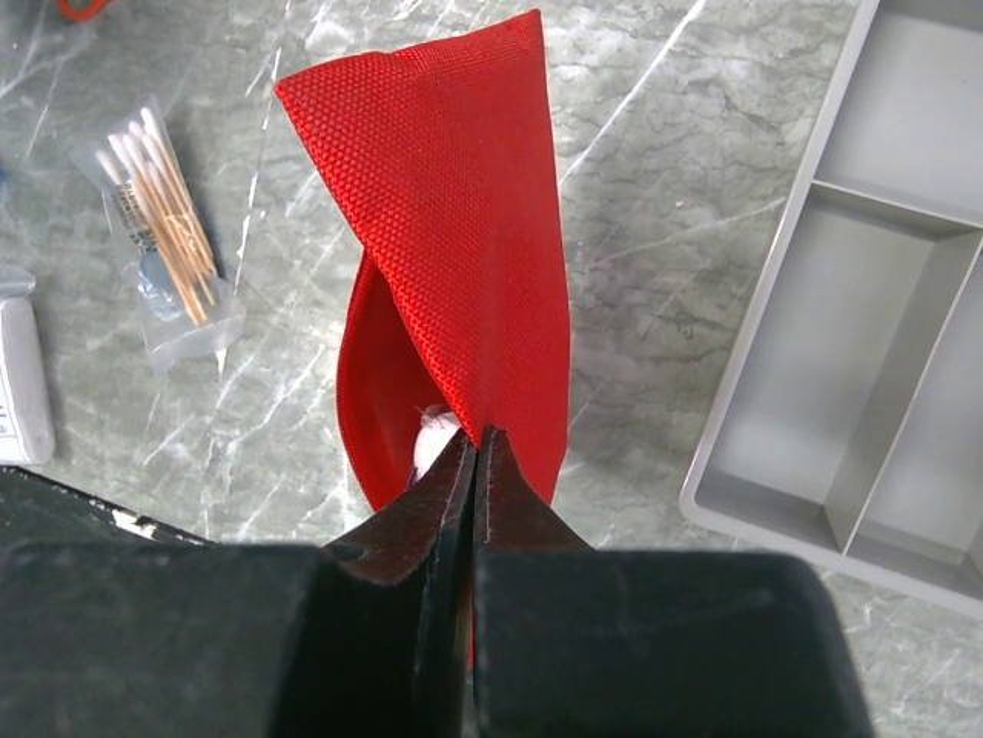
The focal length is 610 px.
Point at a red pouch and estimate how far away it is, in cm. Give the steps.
Pixel: (427, 137)
Opposite edges: (407, 49), (480, 437)
Apparent size = √((480 − 407)² + (437 − 49)²) = 395 px
Real size ≈ 7.9 cm
Depth = focal length × real size ÷ apparent size = 610 × 7.9 ÷ 395 = 12.2 cm
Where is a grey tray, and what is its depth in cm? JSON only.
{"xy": [837, 457], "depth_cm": 27.8}
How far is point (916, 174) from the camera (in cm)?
25.4
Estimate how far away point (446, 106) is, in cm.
12.1
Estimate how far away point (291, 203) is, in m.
0.31
